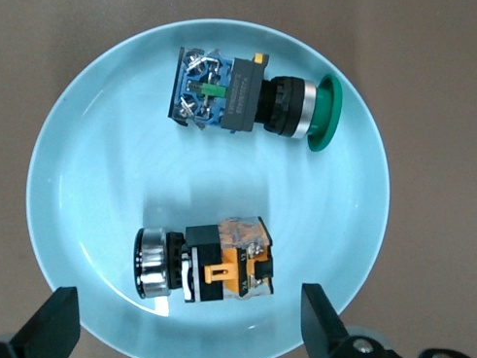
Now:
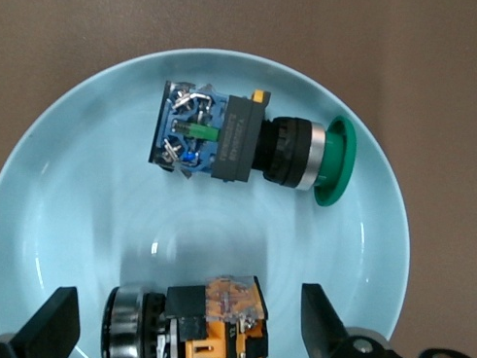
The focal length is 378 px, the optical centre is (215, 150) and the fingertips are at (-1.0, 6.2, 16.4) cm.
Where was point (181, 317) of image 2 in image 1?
[200, 246]
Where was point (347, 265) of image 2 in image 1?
[337, 205]
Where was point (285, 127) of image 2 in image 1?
[282, 84]
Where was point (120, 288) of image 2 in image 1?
[146, 229]
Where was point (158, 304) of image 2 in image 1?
[179, 238]
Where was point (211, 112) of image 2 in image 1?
[219, 73]
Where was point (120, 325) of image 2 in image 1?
[149, 259]
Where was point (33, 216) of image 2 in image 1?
[68, 171]
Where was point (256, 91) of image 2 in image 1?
[257, 54]
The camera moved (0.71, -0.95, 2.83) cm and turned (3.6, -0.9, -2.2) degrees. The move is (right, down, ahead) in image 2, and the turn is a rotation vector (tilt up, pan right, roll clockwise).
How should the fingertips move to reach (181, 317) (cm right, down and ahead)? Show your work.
Same point in image 1: (200, 246)
Lens distortion: small
Corrected for the turn = (200, 246) rotated by (-3.6, 0.9, 2.2) degrees = (202, 271)
Shift in y = 271 - 317 = -46 px
Pixels from centre = 271 - 150 = 121 px
Depth = (focal length × move down - pixels from centre × move ahead) / shift = (378 × (-0.95) - 121 × 2.83) / (-46) = (-359.1 - 342.43) / (-46) = -701.53 / (-46) = 15.3 cm
Right of the camera = (x - centre x) × depth / focal length = (181 - 215) × 15.3 / 378 = -1.4 cm
Down from the camera = (y - centre y) × depth / focal length = (317 - 150) × 15.3 / 378 = 6.8 cm
From the fingertips = (right, down, depth) - fingertips = (-1.4, 6.8, 15.3) - (-1.0, 6.2, 16.4) = (-0.4, 0.6, -1.1) cm
Would closing now pinch that exact spot? yes
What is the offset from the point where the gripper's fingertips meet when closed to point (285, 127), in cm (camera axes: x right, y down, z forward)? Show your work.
Same point in image 1: (282, 84)
Lens distortion: small
Corrected for the turn = (282, 84) rotated by (-3.6, 0.9, 2.2) degrees = (290, 111)
Shift in y = 111 - 127 = -16 px
Pixels from centre = 111 - 150 = -39 px
Depth = (focal length × move down - pixels from centre × move ahead) / shift = (378 × (-0.95) - (-39) × 2.83) / (-16) = (-359.1 - (-110.37)) / (-16) = -248.73 / (-16) = 15.5 cm
Right of the camera = (x - centre x) × depth / focal length = (285 - 215) × 15.5 / 378 = 2.9 cm
Down from the camera = (y - centre y) × depth / focal length = (127 - 150) × 15.5 / 378 = -0.9 cm
From the fingertips = (right, down, depth) - fingertips = (2.9, -0.9, 15.5) - (-1.0, 6.2, 16.4) = (3.9, -7.1, -0.9) cm
Would closing now pinch that exact spot? no
